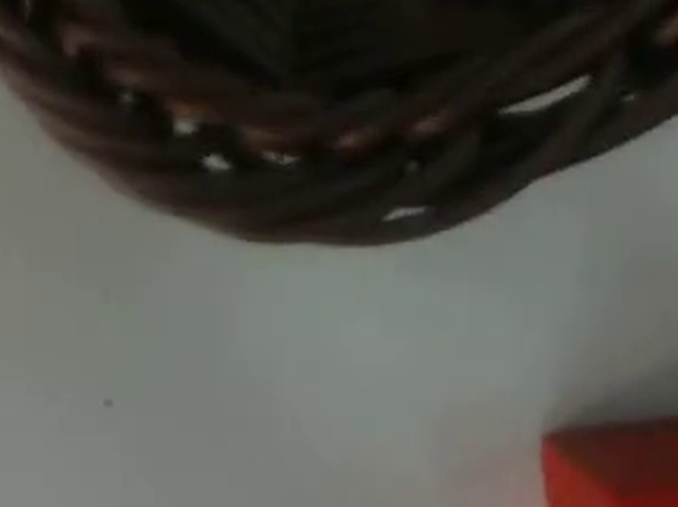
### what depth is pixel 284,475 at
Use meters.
about 0.202 meters

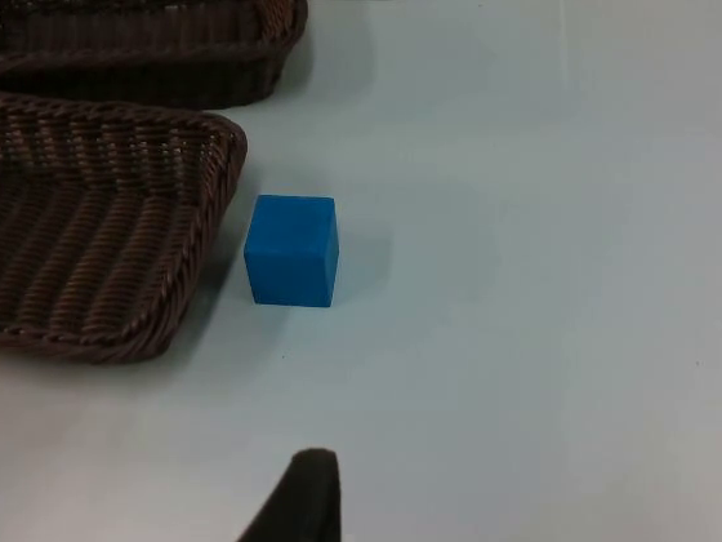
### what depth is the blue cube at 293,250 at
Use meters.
about 0.461 meters

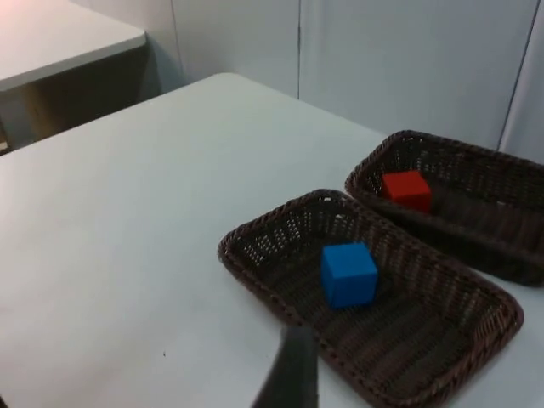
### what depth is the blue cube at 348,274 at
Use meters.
about 0.546 meters

